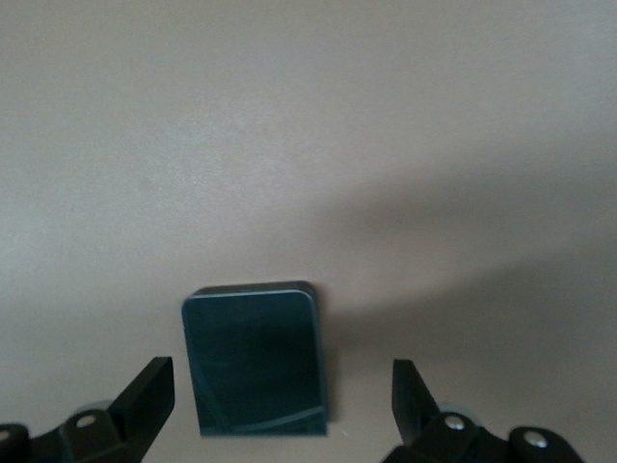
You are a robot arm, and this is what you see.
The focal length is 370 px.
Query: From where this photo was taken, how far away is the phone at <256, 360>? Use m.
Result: 0.195
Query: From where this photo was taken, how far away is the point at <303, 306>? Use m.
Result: 0.189
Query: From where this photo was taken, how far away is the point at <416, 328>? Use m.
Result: 0.200
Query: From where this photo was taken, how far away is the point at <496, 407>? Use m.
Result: 0.200
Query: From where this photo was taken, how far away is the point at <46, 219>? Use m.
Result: 0.218
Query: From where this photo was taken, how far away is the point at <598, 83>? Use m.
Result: 0.176
